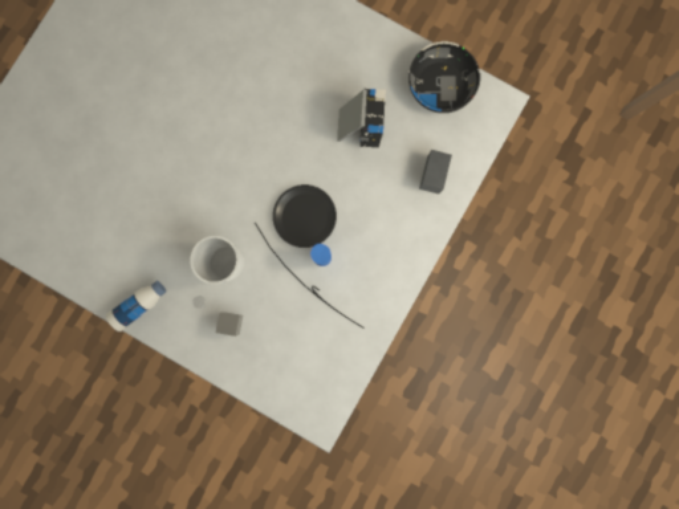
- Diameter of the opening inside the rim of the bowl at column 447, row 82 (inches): 5.5
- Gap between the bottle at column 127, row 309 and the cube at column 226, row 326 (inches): 4.7
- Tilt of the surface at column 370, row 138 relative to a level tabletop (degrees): 89
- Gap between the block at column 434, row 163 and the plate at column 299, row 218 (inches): 7.0
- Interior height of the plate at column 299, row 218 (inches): 0.3
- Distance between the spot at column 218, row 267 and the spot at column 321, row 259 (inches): 9.0
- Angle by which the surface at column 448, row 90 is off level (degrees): 0
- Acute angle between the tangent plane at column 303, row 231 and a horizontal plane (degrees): 0
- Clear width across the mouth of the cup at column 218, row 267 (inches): 3.2
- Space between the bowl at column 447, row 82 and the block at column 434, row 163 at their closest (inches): 3.2
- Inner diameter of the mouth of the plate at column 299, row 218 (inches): 4.9
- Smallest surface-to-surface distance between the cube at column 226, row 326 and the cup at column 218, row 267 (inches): 2.3
